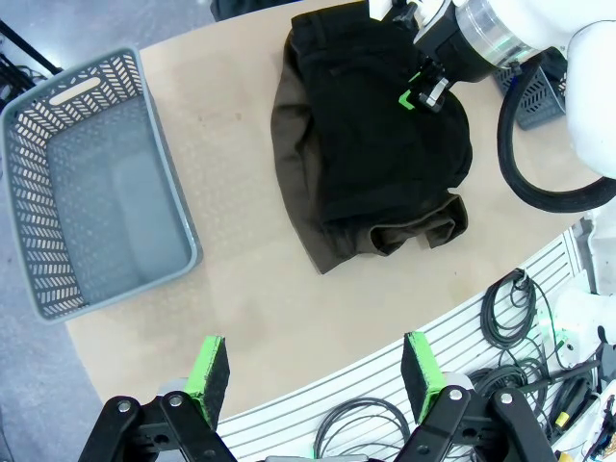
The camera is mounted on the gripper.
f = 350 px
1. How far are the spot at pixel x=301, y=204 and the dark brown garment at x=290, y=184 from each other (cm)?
About 3.3cm.
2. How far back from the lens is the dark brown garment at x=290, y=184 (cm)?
About 48.9cm.
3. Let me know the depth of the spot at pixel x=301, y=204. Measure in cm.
About 48.8cm.
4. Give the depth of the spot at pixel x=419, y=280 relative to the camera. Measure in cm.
About 51.9cm.
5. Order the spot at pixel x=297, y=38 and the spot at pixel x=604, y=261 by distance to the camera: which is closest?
The spot at pixel x=297, y=38.
